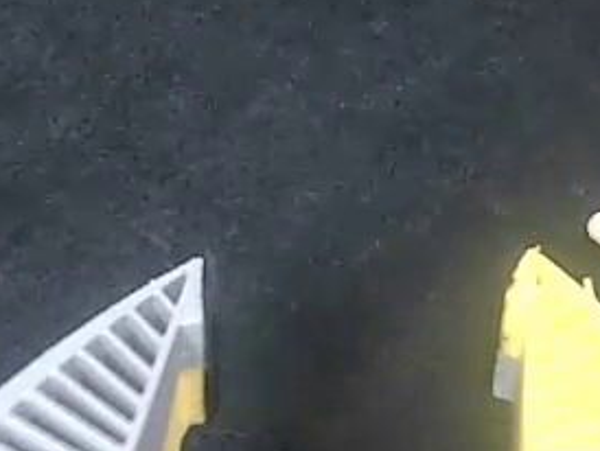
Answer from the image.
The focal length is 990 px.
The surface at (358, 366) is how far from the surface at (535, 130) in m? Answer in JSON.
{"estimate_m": 0.056}

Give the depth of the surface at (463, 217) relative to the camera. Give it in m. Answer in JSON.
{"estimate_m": 0.181}

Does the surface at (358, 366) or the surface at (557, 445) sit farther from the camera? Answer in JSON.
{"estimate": "surface at (358, 366)"}

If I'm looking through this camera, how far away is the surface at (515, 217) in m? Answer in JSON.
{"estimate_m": 0.183}

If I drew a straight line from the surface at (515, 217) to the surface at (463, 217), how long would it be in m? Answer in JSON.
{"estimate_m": 0.010}

